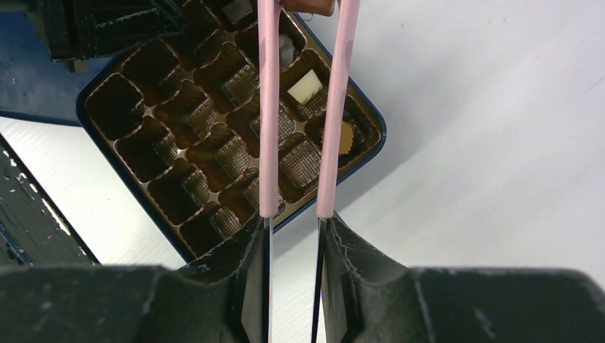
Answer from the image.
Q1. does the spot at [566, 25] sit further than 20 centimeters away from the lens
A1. yes

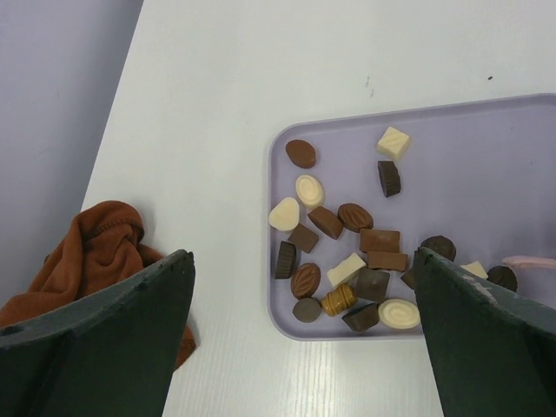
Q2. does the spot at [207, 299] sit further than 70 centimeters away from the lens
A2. no

